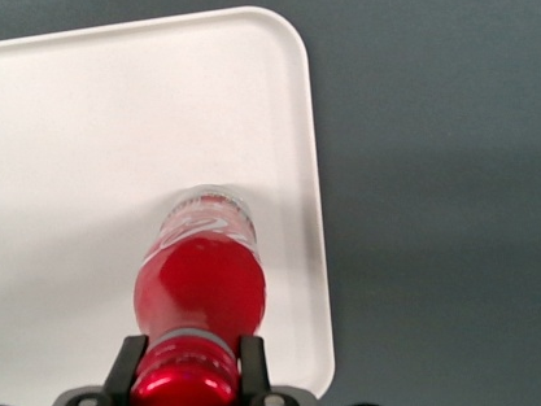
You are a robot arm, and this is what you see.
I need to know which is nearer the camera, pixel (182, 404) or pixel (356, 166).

pixel (182, 404)

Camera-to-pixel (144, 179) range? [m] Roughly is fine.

0.31 metres

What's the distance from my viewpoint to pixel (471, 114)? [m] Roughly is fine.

0.32 metres

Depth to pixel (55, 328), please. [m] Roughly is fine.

0.33 metres

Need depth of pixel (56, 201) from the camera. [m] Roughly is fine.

0.30 metres

